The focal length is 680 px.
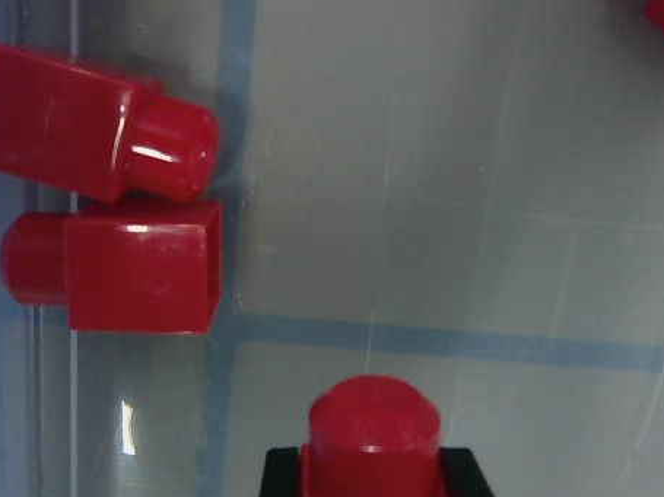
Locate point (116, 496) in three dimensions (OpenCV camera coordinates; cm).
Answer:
(-7.6, 8.7, 23.5)

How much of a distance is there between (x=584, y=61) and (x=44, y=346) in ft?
0.632

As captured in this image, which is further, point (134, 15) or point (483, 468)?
point (483, 468)

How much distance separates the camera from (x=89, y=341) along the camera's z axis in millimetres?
220

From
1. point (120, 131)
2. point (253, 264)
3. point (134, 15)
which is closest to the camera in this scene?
point (120, 131)

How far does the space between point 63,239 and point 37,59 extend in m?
0.046

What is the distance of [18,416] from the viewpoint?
219 millimetres

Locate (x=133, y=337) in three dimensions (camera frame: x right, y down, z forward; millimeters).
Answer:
(-65, 29, 221)

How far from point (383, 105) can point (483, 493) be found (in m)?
0.121

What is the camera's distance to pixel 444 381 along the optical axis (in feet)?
0.762

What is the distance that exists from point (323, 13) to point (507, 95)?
6.1 cm

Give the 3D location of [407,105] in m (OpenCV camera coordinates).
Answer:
(0.023, -0.044, 0.208)

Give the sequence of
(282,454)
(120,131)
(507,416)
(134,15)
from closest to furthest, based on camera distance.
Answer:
(282,454)
(120,131)
(134,15)
(507,416)

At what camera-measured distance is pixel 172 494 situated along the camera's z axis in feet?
0.776

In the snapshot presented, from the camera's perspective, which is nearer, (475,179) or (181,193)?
(181,193)

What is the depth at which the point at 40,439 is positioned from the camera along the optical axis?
0.228 metres

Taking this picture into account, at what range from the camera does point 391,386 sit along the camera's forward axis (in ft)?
0.462

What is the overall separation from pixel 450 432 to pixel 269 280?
0.084m

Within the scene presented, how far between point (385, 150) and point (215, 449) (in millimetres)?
117

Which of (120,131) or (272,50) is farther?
(272,50)

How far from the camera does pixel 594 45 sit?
0.679 ft

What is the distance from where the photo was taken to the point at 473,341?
229mm

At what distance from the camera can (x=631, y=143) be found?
0.707 ft
